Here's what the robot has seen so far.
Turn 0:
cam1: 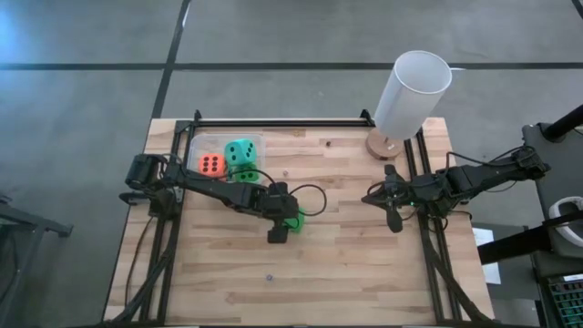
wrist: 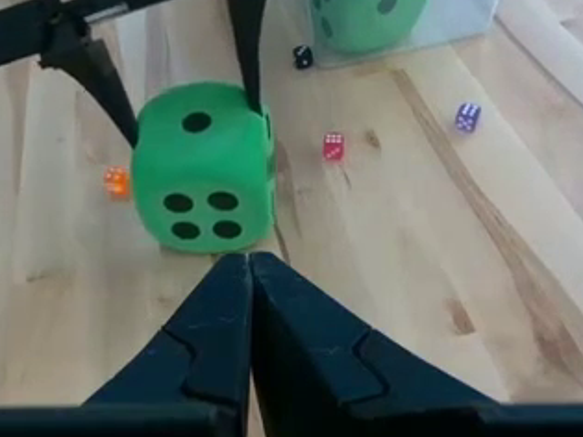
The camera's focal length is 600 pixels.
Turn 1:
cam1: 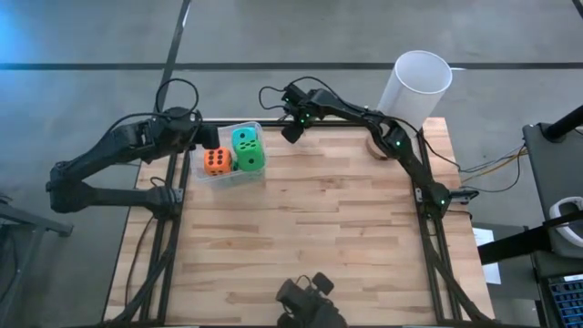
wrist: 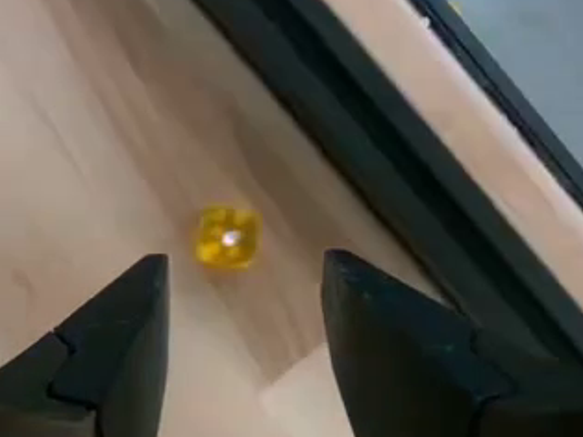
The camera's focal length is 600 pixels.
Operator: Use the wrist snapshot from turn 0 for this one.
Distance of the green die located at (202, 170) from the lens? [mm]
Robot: approximately 325 millimeters
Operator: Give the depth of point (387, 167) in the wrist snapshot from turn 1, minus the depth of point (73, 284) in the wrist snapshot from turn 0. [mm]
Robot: -234 millimeters
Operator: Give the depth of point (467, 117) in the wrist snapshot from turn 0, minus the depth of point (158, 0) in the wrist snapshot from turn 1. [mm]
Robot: 286 millimeters
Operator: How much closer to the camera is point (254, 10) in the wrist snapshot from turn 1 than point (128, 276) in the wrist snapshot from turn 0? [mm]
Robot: 241 millimeters
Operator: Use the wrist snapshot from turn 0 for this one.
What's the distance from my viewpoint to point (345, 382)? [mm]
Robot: approximately 66 millimeters
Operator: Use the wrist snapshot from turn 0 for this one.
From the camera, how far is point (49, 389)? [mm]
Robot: approximately 329 millimeters
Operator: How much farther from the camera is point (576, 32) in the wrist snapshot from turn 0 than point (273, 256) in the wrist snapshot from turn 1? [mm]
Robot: 340 millimeters
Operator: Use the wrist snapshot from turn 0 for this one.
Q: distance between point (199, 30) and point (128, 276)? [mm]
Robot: approximately 266 millimeters
